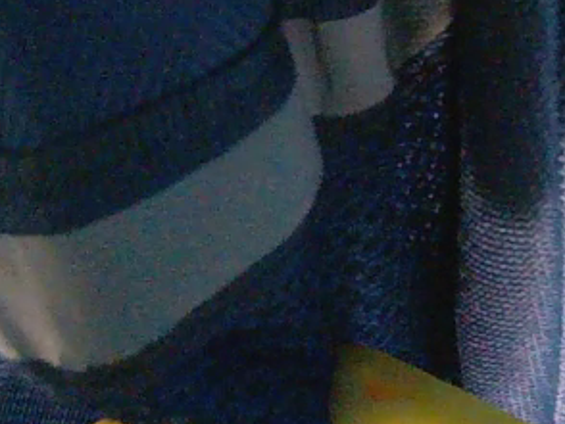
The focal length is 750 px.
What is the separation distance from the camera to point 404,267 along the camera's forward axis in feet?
0.284

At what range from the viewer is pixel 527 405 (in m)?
0.095

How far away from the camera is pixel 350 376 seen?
3.27 inches

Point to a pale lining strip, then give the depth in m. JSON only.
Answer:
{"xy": [154, 235], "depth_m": 0.063}

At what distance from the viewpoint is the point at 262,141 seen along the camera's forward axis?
0.066 metres

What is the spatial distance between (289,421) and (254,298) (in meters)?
0.011

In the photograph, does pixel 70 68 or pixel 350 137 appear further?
pixel 350 137

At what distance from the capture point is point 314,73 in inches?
2.87

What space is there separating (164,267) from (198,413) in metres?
0.014

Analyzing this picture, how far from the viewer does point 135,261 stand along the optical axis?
63 mm

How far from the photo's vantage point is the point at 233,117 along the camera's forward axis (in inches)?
2.48

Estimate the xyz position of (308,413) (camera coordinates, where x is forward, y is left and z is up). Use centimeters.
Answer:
(7.4, -0.3, -1.9)

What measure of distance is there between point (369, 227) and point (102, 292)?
0.031 meters

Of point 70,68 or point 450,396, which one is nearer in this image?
point 70,68

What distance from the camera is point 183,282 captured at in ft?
0.219

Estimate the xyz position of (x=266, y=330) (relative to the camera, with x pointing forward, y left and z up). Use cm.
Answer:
(7.3, 0.1, -1.1)
